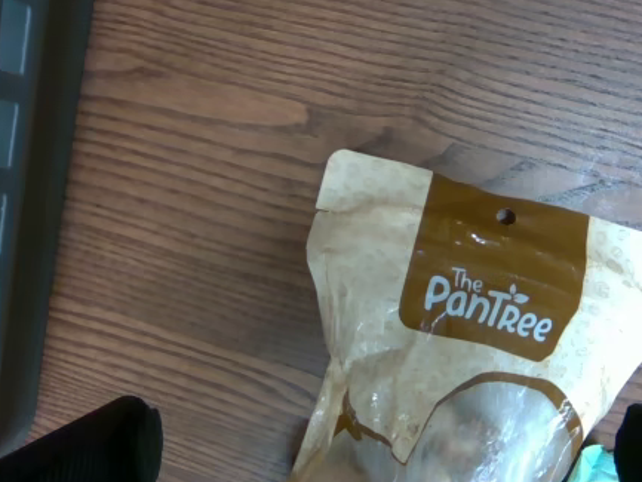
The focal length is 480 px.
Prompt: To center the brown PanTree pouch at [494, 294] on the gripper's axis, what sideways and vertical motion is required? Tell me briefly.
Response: Move 4 centimetres to the right and 2 centimetres down.

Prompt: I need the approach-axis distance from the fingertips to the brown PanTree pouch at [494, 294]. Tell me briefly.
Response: 9 centimetres.

